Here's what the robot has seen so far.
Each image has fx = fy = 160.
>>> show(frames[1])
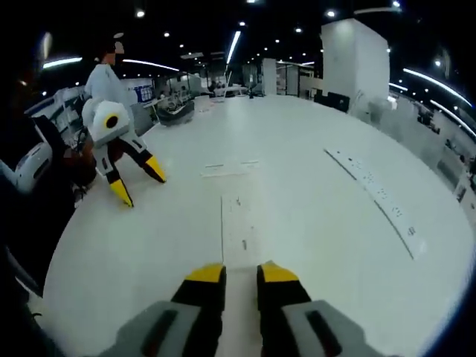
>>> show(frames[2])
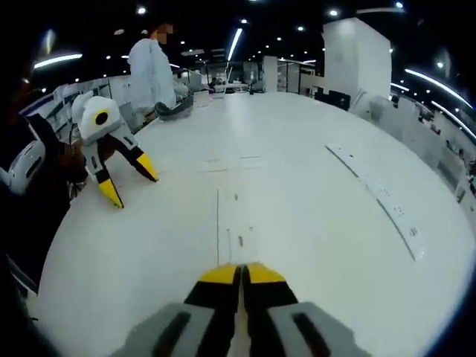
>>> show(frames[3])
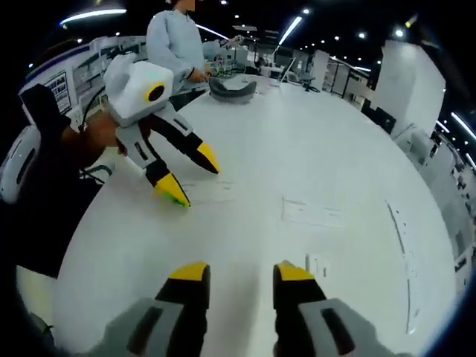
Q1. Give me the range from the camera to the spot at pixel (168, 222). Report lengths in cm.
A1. 17.6 cm

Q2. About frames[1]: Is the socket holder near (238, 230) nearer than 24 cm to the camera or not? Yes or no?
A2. yes

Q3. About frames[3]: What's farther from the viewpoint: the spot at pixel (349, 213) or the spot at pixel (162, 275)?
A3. the spot at pixel (349, 213)

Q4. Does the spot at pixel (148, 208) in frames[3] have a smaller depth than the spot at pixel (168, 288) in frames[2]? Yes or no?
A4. no

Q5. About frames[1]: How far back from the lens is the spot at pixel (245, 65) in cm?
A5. 462.6 cm

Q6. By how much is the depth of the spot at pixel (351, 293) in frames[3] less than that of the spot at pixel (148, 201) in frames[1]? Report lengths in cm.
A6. 8.3 cm

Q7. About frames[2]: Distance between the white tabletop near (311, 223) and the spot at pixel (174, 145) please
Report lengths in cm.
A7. 31.9 cm

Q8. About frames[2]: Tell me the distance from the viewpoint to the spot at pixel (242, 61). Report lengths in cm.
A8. 456.6 cm

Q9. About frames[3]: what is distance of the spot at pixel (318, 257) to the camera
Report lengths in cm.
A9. 15.7 cm

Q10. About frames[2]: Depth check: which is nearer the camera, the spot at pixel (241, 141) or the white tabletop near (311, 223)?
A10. the white tabletop near (311, 223)

